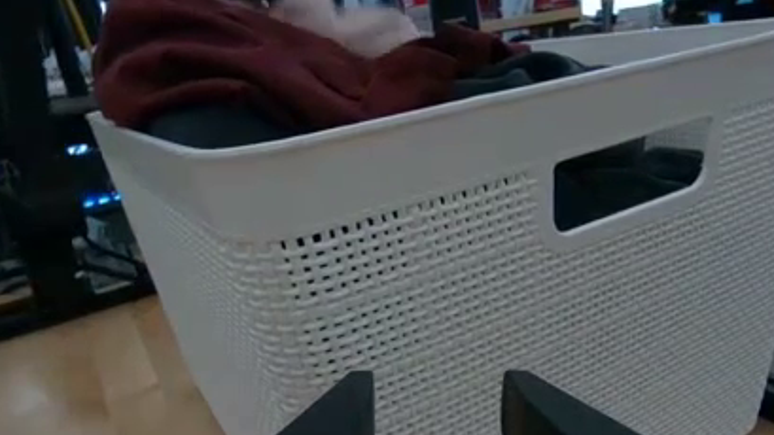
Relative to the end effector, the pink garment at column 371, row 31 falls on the left.
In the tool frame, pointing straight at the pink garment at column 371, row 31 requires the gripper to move up.
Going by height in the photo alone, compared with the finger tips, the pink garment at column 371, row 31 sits higher.
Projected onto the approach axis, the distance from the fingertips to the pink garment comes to 27.9 centimeters.
